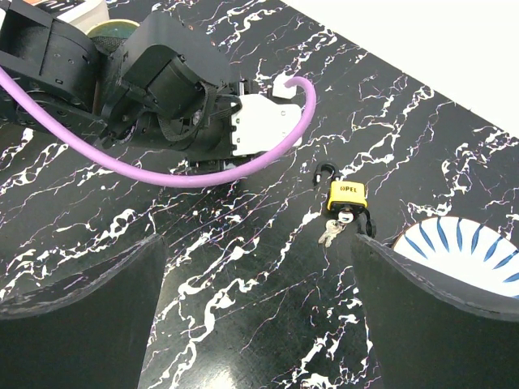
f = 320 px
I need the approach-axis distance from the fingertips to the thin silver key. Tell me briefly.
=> 164 mm from the fingertips.
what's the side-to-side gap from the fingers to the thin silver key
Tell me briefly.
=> Approximately 99 mm to the right.
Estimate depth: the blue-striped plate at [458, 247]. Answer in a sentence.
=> It's about 417 mm away.
